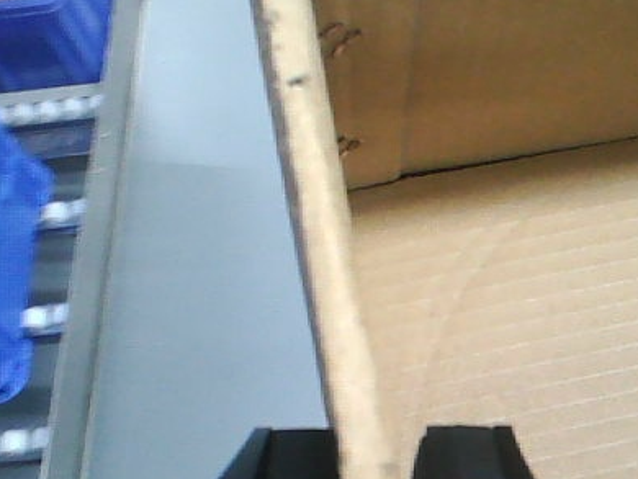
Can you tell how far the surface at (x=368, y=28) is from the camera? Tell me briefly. Roughly 24.2 cm from the viewpoint.
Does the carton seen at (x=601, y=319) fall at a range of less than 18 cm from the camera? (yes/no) No
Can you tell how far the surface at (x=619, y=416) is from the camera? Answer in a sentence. It's roughly 28.2 cm from the lens.
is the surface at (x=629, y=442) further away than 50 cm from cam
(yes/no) No
